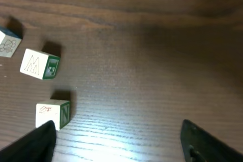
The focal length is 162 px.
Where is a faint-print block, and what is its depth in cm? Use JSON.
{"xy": [0, 39], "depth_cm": 19.5}
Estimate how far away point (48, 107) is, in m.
0.188
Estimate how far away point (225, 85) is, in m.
0.189
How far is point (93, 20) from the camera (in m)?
0.210
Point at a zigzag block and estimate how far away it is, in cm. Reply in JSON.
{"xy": [39, 65], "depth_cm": 18.8}
